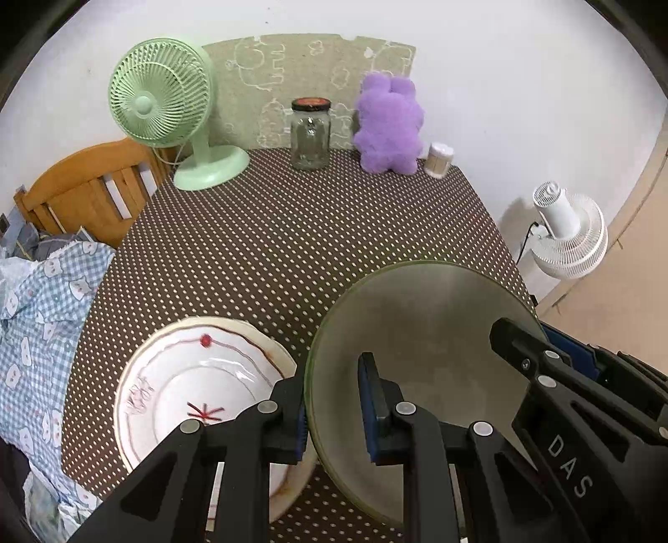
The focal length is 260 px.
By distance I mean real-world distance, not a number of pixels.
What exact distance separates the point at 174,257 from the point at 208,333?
190mm

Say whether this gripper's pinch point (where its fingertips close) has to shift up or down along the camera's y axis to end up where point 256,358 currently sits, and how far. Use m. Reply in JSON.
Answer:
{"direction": "down", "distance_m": 0.023}

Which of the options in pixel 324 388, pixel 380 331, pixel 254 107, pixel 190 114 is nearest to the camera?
pixel 324 388

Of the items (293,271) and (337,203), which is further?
(337,203)

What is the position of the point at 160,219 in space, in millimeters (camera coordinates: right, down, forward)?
(-314, -128, 370)

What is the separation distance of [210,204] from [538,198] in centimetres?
75.8

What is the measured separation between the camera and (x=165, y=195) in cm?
40.9

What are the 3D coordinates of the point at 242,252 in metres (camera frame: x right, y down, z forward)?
(-0.129, -0.053, 0.337)

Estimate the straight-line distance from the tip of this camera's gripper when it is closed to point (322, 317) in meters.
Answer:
0.162

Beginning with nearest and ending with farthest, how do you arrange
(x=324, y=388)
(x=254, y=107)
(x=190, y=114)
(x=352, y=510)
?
(x=324, y=388) → (x=352, y=510) → (x=190, y=114) → (x=254, y=107)

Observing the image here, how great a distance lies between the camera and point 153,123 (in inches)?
10.16

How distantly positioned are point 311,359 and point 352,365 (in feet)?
0.084

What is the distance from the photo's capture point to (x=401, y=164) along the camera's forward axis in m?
0.453

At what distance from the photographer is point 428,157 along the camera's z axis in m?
0.472

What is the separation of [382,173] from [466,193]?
19.1 cm

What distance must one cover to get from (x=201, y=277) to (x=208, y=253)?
4.2 cm

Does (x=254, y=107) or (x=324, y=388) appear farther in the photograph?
(x=254, y=107)

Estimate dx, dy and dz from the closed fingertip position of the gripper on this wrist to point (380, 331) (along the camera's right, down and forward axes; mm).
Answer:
(22, -15, -6)

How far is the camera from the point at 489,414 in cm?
11.8

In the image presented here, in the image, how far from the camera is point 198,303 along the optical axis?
287mm

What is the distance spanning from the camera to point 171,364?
203 mm

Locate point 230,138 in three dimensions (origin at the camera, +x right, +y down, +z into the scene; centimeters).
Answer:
(-25.0, -36.1, 49.2)

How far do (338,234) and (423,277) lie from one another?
0.255 m

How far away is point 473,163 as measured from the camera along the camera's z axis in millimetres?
558

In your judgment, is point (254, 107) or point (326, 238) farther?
point (254, 107)

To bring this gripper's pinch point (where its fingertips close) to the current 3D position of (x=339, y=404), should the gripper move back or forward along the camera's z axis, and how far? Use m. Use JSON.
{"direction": "back", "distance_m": 0.035}

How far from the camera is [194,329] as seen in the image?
212 mm
